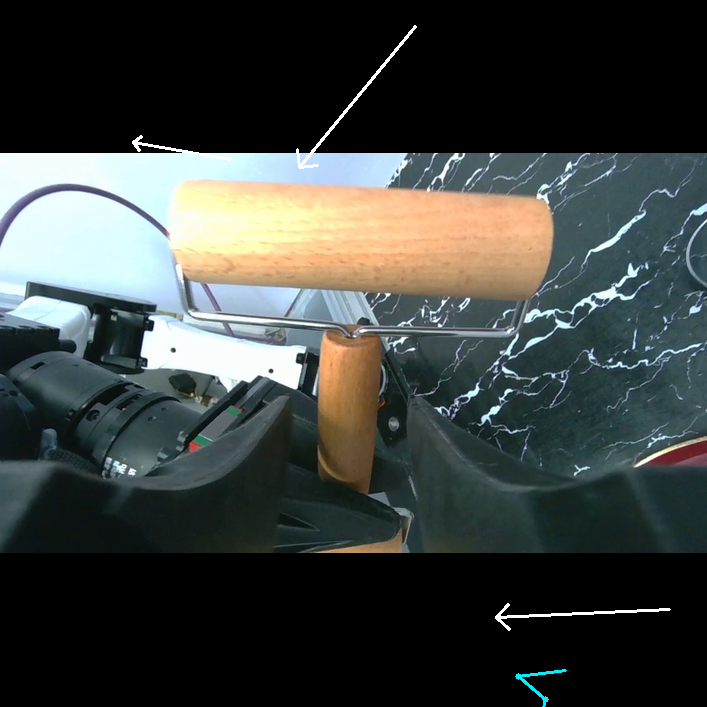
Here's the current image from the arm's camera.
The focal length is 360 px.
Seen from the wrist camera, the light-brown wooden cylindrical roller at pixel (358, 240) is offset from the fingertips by 0.9 centimeters right.
